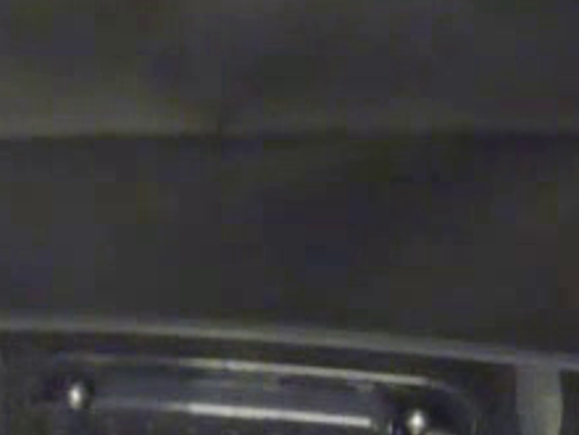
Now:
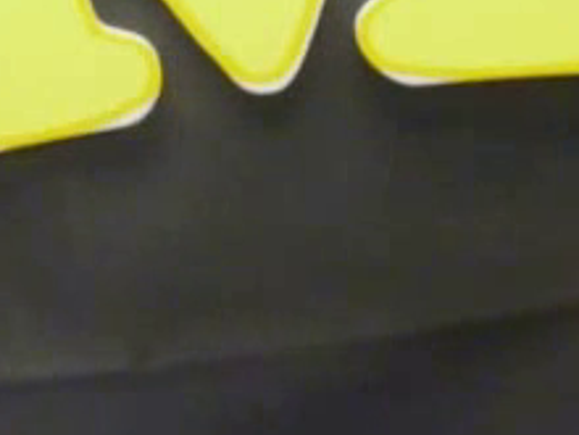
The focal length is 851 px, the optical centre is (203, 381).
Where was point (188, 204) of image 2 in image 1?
[281, 4]
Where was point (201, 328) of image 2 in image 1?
[277, 107]
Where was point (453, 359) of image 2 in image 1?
[475, 161]
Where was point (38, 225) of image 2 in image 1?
[163, 9]
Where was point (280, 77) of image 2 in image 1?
out of view
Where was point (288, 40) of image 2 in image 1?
out of view
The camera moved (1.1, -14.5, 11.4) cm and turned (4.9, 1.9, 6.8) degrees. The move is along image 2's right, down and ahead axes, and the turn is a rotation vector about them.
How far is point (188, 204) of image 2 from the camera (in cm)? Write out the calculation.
Same point in image 1: (281, 4)
Lens distortion: too large to triangulate
Depth ≈ 43.0 cm
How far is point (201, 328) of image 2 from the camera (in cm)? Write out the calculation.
Same point in image 1: (277, 107)
Lens distortion: too large to triangulate
Depth ≈ 48.7 cm
